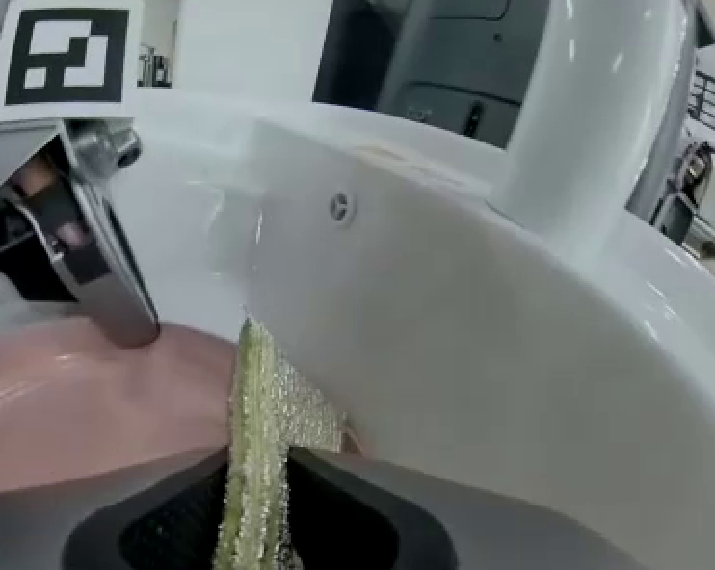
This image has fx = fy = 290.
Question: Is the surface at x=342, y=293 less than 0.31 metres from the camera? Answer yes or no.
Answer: yes

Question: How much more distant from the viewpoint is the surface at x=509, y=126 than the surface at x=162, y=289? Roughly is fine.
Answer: Taking the surface at x=162, y=289 as the reference, the surface at x=509, y=126 is farther away by 0.21 metres.

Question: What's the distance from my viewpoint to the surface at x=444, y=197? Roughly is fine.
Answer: The surface at x=444, y=197 is at a depth of 0.13 metres.

